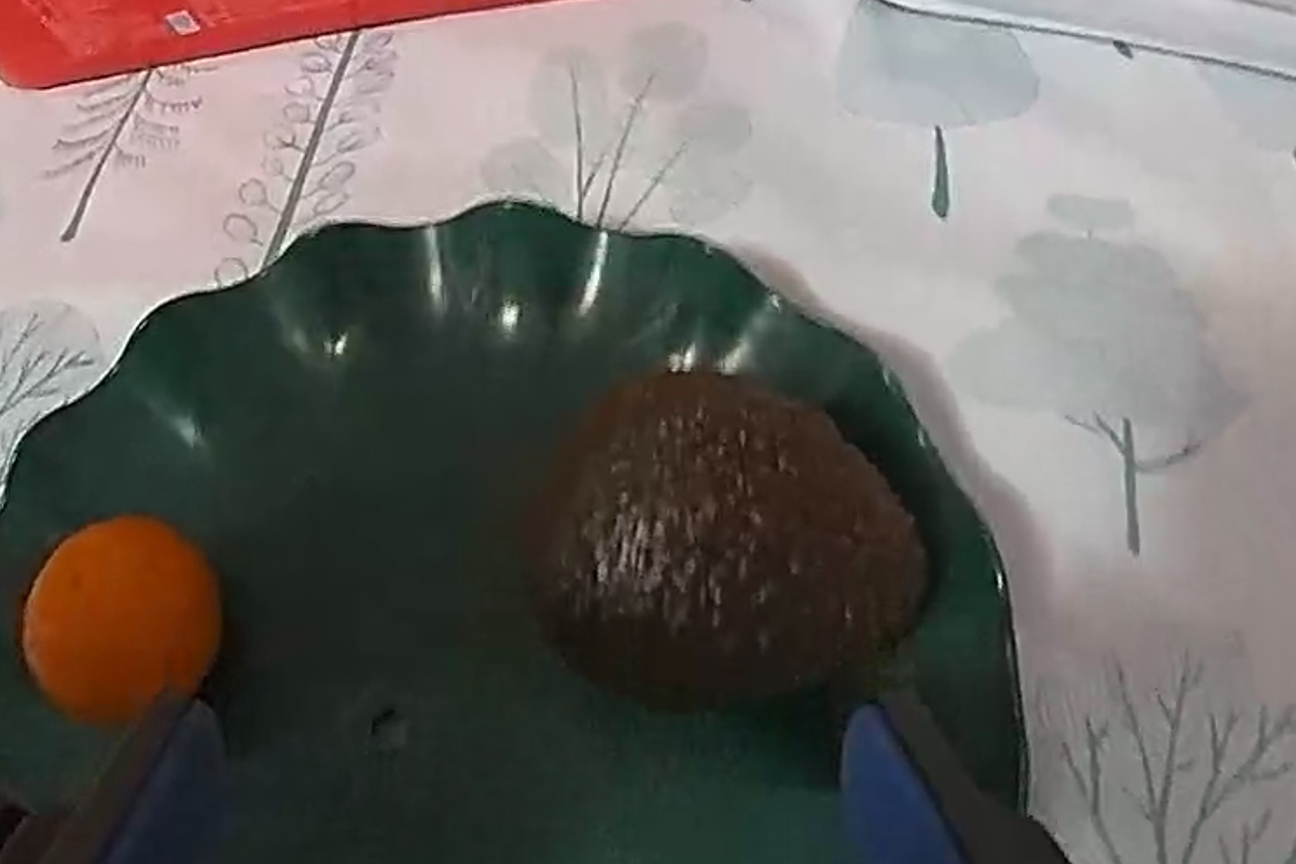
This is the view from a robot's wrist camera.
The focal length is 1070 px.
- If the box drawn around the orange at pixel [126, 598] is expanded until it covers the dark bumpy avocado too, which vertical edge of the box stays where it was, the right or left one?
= left
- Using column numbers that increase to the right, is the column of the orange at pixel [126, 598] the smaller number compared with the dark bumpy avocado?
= yes
